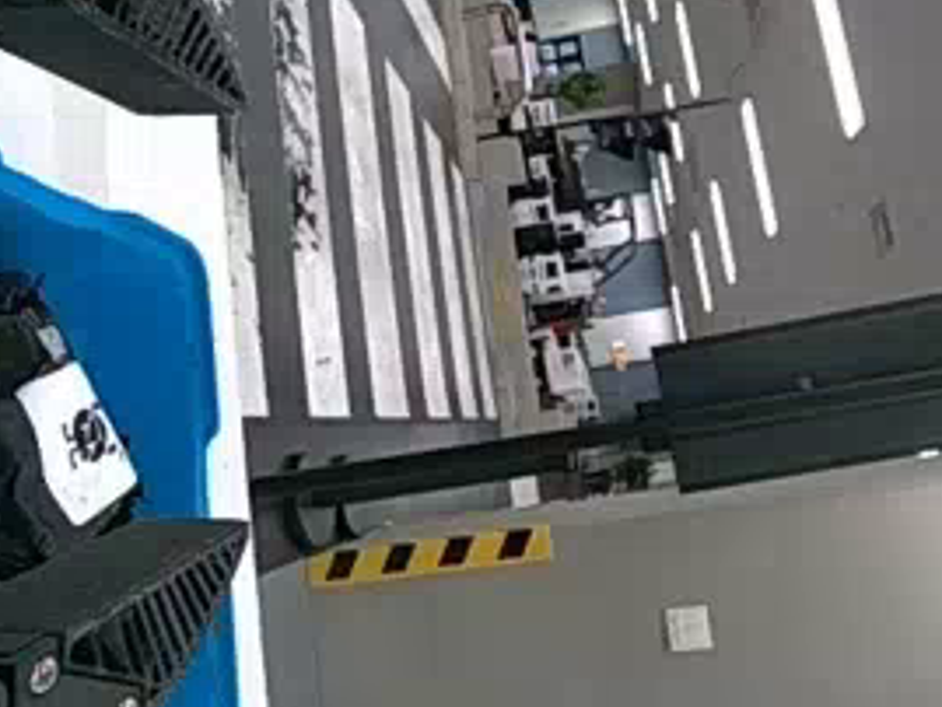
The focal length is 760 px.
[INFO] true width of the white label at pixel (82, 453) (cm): 3.6
